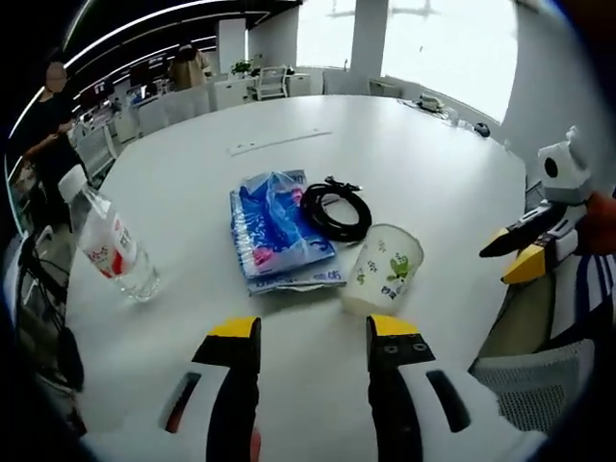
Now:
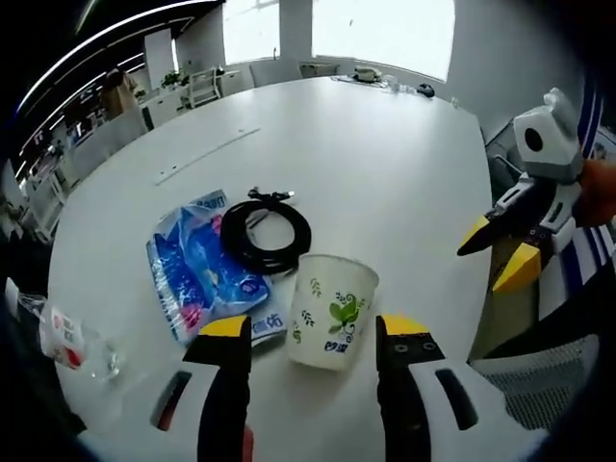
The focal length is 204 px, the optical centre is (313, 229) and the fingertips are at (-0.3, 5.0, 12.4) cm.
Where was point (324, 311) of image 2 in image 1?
[386, 263]
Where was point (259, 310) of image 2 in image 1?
[322, 265]
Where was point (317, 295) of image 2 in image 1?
[382, 251]
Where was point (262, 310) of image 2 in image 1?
[325, 266]
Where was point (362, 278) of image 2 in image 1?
[414, 250]
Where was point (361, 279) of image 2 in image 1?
[414, 250]
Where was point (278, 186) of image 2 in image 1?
[350, 181]
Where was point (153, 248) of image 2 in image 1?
[236, 197]
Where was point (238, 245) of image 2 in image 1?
[314, 214]
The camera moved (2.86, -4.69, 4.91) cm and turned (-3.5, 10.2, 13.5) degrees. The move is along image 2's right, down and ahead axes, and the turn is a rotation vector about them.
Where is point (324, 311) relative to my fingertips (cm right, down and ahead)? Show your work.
Match in image 1: (386, 263)
Lens distortion: small
With the camera's turn undone = (386, 263) rotated by (3.5, -10.2, -13.5) degrees = (351, 236)
Disparity in y = 236 - 311 = -75 px
Pixels from centre = 236 - 229 = 7 px
Depth = (focal length * move down - pixels from centre * move ahead) / disparity = (204 * (-4.69) - 7 * 4.91) / (-75) = (-956.76 - 34.37) / (-75) = -991.13 / (-75) = 13.2 cm
Right of the camera: about 0.7 cm
Down from the camera: about 5.6 cm
From the fingertips = (right, down, depth) - fingertips = (0.7, 5.6, 13.2) - (-0.3, 5.0, 12.4) = (1.0, 0.6, 0.8) cm
Between the fingers? maybe
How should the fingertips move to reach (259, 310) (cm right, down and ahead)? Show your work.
Match in image 1: (322, 265)
Lens distortion: too large to triangulate
Depth by eye: about 16.9 cm
Right of the camera: about -4.9 cm
Down from the camera: about 7.3 cm
From the fingertips = (right, down, depth) - fingertips = (-4.9, 7.3, 16.9) - (-0.3, 5.0, 12.4) = (-4.6, 2.3, 4.5) cm
Between the fingers? no
